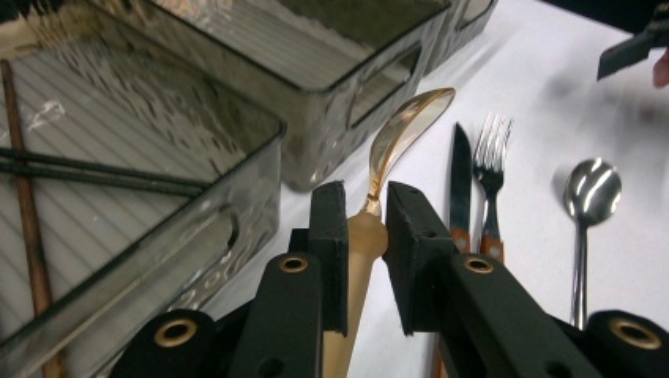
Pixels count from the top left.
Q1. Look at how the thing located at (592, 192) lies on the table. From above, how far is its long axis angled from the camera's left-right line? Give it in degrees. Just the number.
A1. 65

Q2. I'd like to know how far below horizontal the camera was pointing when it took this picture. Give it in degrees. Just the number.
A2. 52

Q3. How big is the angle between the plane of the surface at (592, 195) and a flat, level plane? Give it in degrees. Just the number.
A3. 23

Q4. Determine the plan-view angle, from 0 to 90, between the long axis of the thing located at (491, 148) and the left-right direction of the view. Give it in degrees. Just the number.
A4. 68

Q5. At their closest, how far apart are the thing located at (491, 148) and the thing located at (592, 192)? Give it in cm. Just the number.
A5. 4

